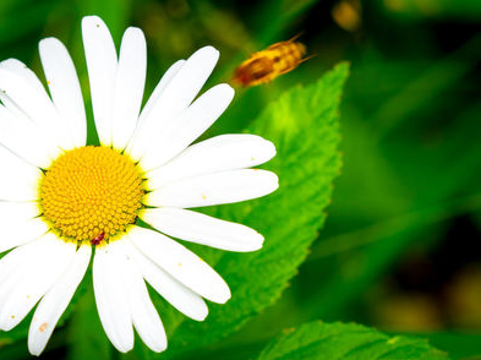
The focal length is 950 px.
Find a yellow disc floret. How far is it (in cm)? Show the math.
Position in the image: (91, 194)
Endpoints: (41, 207), (141, 179)
Span in the image = sqrt((141 - 41)^2 + (207 - 179)^2) = 104 px
Real span ≈ 1.5 cm
Depth = focal length * real span / span in the image = 950 * 1.5 / 104 = 13.7 cm
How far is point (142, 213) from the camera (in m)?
0.136
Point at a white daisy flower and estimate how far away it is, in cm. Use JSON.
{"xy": [89, 189], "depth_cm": 13.8}
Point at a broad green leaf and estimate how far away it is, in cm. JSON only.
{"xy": [277, 211], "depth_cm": 14.2}
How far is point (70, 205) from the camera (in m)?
0.137
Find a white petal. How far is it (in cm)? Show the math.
Position in the image: (214, 189)
Endpoints: (145, 200), (277, 179)
Span in the image = sqrt((277 - 145)^2 + (200 - 179)^2) = 134 px
Real span ≈ 1.8 cm
Depth = focal length * real span / span in the image = 950 * 1.8 / 134 = 12.8 cm
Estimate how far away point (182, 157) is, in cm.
13.4
